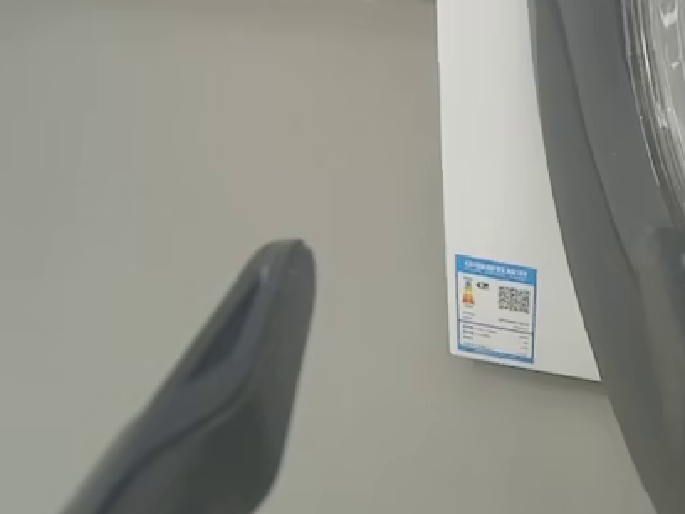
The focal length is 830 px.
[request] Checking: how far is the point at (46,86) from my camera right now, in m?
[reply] Approximately 1.171 m.
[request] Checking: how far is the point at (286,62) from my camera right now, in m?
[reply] Approximately 1.172 m.
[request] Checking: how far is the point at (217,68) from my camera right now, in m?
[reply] Approximately 1.171 m.
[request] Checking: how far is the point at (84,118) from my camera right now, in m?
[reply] Approximately 1.101 m.
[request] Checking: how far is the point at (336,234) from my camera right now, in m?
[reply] Approximately 0.877 m.
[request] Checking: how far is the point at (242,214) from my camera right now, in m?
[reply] Approximately 0.924 m.
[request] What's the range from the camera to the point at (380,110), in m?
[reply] Approximately 1.049 m.
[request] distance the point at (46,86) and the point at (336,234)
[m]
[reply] Approximately 0.527 m.
